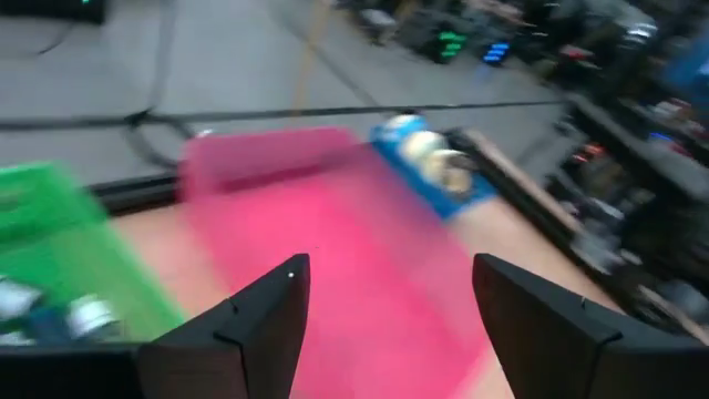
Q: If the gripper were to line up with the green basket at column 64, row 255, would it shift left or right?
A: Left
Q: How far to go forward till I'm level with the green basket?
A: 0.103 m
